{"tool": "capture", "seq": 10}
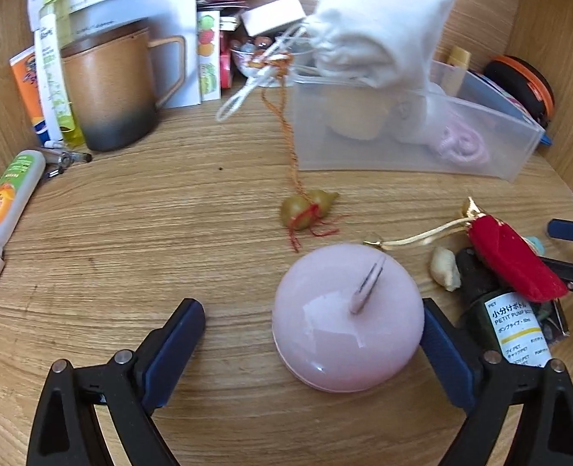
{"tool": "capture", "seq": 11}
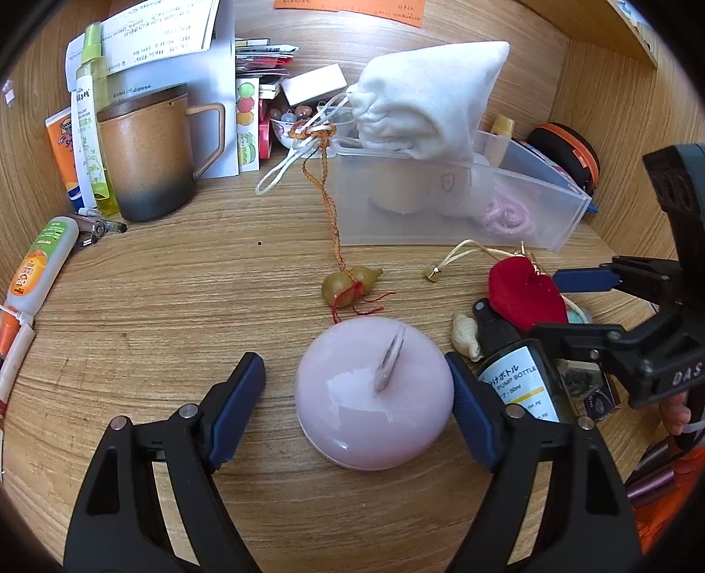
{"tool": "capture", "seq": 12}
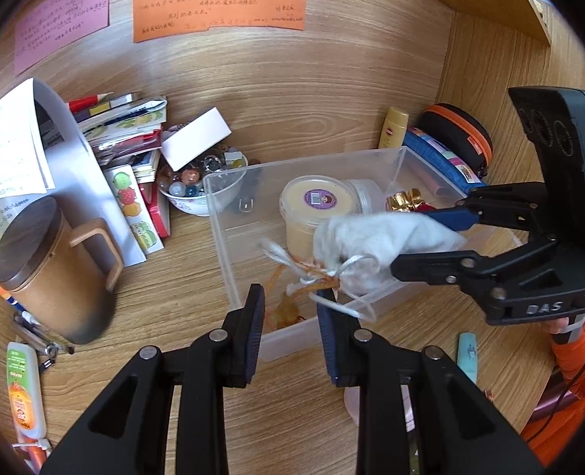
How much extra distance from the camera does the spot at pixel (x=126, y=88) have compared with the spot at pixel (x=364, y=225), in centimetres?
5.0
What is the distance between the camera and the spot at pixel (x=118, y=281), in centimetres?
20.1
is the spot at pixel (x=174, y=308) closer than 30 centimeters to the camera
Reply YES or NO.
YES.
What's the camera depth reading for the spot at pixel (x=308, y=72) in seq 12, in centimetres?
26.7
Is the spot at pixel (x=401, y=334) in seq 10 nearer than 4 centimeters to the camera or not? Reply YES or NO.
NO.
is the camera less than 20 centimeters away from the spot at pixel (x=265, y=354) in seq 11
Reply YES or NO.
YES.
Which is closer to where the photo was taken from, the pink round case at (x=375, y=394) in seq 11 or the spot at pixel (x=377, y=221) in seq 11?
pink round case at (x=375, y=394) in seq 11
